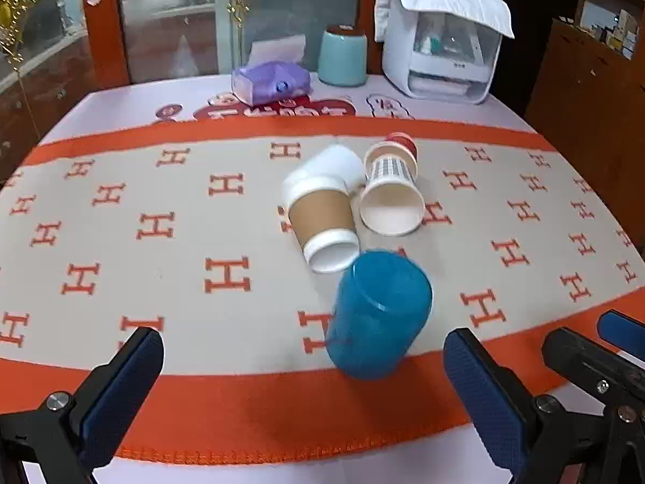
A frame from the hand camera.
Give me the width of the blue plastic cup at x=377, y=314, please. Answer in inches.
2.5 inches

